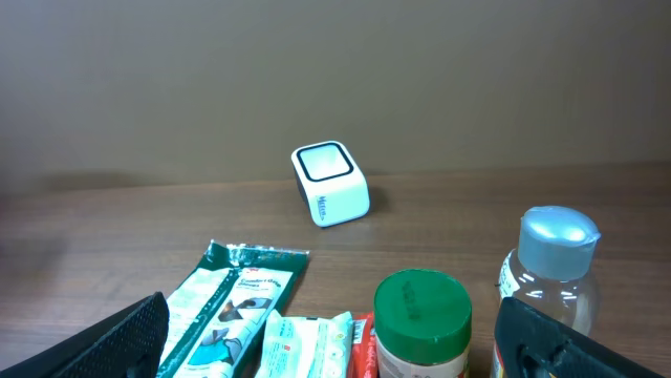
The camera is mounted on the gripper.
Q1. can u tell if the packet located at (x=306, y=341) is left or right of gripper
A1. Left.

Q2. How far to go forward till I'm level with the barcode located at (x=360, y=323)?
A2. ~15.8 cm.

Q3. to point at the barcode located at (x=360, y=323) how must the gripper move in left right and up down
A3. 2.5 cm to the right / 16.9 cm down.

